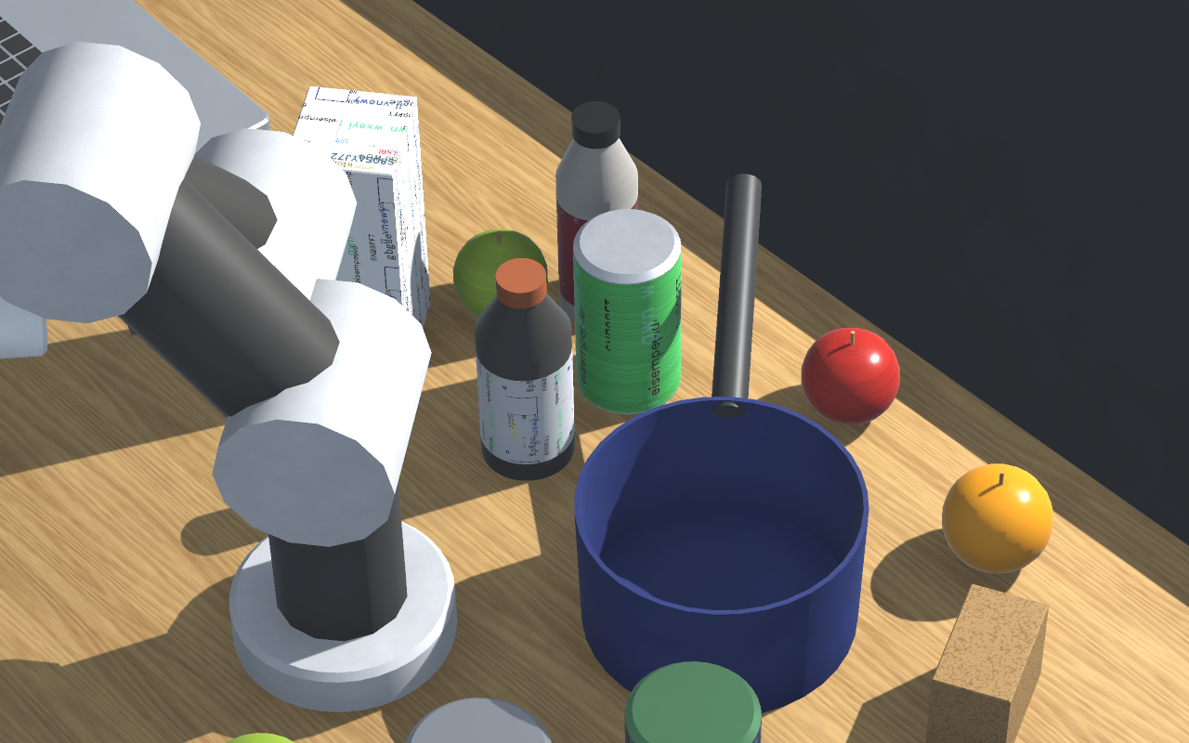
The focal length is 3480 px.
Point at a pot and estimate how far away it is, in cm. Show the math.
Position in the image: (724, 520)
Edge pixels: (615, 429), (849, 453)
Size in pixels = √((849 − 615)² + (453 − 429)²) = 235 px
Actual size ≈ 13.8 cm
Depth = focal length × actual size ÷ size in pixels = 3480 × 13.8 ÷ 235 = 204.4 cm
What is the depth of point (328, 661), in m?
2.00
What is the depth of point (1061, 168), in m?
2.35
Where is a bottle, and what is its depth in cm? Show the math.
Position in the image: (525, 376)
Edge pixels: (477, 371), (572, 368)
Size in pixels = √((572 − 477)² + (371 − 368)²) = 95 px
Actual size ≈ 5.8 cm
Depth = focal length × actual size ÷ size in pixels = 3480 × 5.8 ÷ 95 = 212.5 cm
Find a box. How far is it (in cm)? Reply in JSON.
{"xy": [987, 669], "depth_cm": 195.6}
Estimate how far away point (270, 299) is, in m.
1.87
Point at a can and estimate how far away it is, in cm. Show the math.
Position in the image: (627, 310)
Edge pixels: (575, 311), (680, 311)
Size in pixels = 680 − 575 = 105 px
Actual size ≈ 6.5 cm
Depth = focal length × actual size ÷ size in pixels = 3480 × 6.5 ÷ 105 = 215.4 cm
